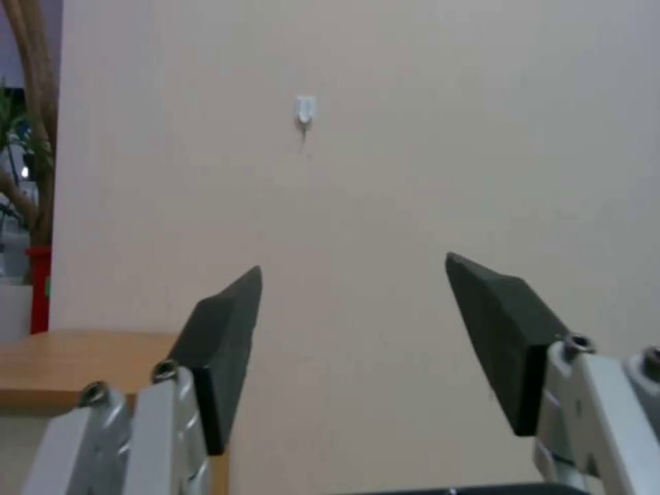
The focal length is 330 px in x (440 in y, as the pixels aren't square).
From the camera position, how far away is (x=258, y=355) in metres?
0.767

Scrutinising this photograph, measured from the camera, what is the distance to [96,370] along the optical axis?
0.494 meters
